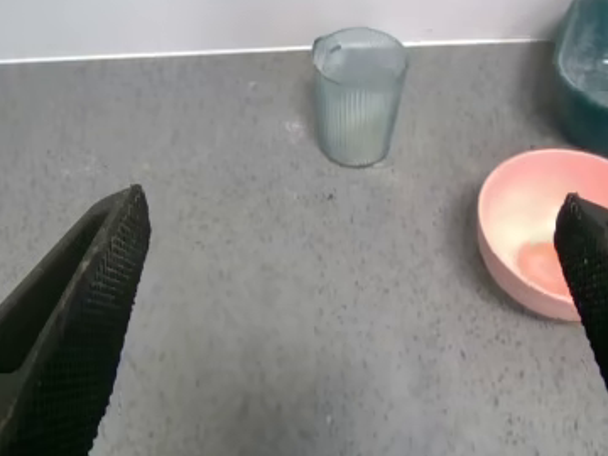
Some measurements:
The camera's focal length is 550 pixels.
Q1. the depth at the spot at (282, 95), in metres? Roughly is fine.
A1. 0.62 metres

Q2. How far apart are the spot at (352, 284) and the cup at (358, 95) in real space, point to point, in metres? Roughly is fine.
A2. 0.16 metres

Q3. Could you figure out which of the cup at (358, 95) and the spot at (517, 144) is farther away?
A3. The spot at (517, 144)

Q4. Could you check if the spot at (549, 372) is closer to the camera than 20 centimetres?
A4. No

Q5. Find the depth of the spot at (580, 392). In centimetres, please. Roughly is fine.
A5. 40 centimetres

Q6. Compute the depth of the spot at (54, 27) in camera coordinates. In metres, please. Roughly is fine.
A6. 0.64 metres

